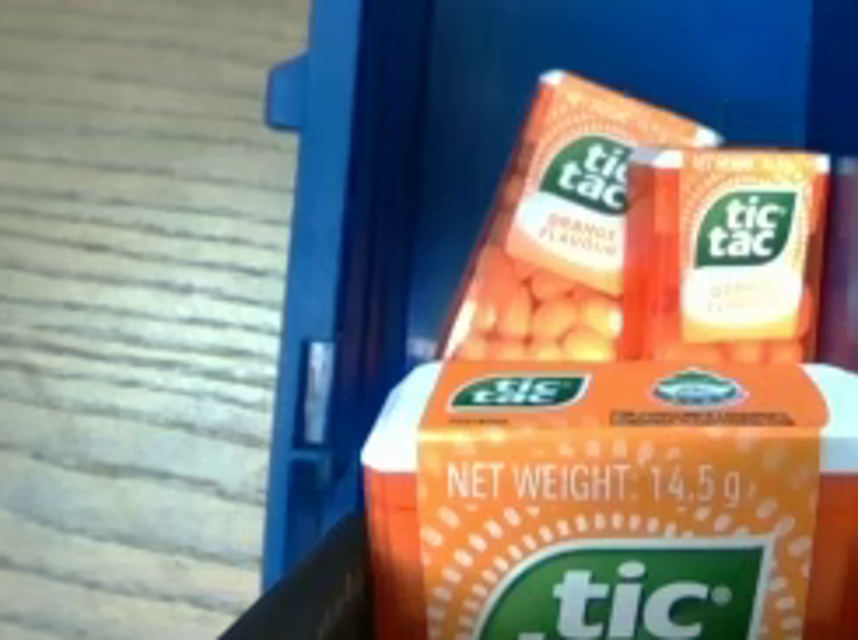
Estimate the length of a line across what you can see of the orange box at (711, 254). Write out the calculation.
True size ≈ 3.2 cm
Edge pixels: (630, 250), (822, 261)
Apparent size = √((822 - 630)² + (261 - 250)²) = 192 px
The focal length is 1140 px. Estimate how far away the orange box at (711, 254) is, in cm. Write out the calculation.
Distance from the camera = focal length × true size / apparent size = 1140 × 3.2 / 192 = 19.0 cm
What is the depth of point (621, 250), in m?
0.192
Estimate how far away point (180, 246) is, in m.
0.230
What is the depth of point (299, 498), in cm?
14.3
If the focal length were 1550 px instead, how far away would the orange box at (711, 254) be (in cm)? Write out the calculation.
Distance from the camera = focal length × true size / apparent size = 1550 × 3.2 / 192 = 25.8 cm
